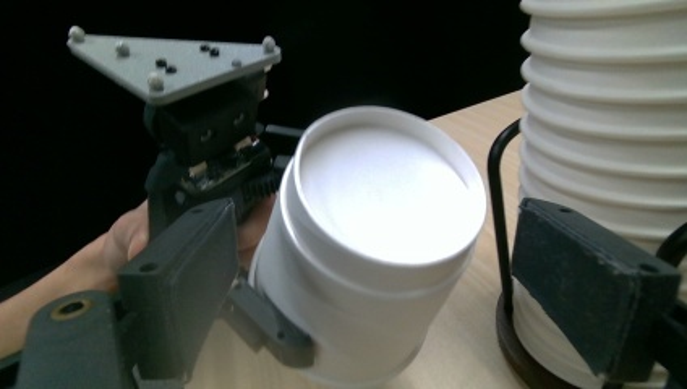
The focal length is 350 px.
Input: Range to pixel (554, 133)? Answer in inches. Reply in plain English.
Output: Pixel (554, 133) lies at roughly 5.1 inches from the camera.
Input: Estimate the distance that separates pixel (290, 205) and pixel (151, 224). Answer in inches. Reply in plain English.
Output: Going straight from pixel (290, 205) to pixel (151, 224) covers 3.6 inches.
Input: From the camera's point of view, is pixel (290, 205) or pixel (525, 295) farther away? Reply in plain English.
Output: For pixel (525, 295) versus pixel (290, 205), the deeper object is pixel (525, 295).
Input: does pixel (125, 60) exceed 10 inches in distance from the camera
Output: No
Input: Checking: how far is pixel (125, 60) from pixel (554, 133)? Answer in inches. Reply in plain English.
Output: The straight-line distance between pixel (125, 60) and pixel (554, 133) is 6.9 inches.
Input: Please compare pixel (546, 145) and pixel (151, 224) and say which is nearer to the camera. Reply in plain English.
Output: In the comparison between pixel (546, 145) and pixel (151, 224), the closer to the camera is pixel (546, 145).
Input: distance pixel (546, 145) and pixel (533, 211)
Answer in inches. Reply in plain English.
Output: The segment joining pixel (546, 145) and pixel (533, 211) has a length of 2.5 inches.
